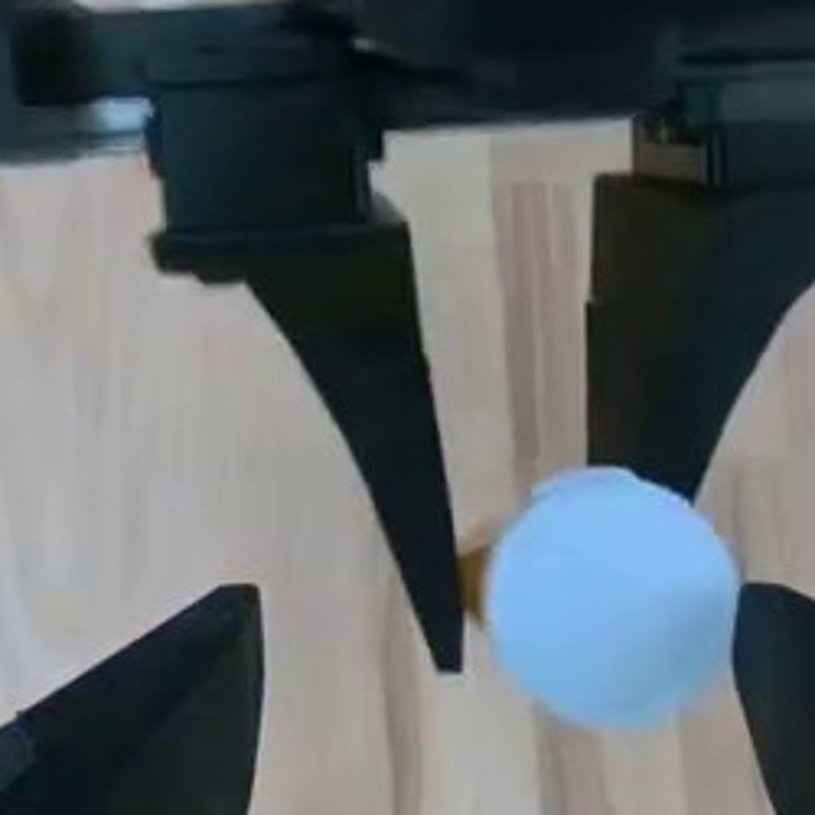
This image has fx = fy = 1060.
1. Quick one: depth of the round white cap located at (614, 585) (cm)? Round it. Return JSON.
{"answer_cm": 11}
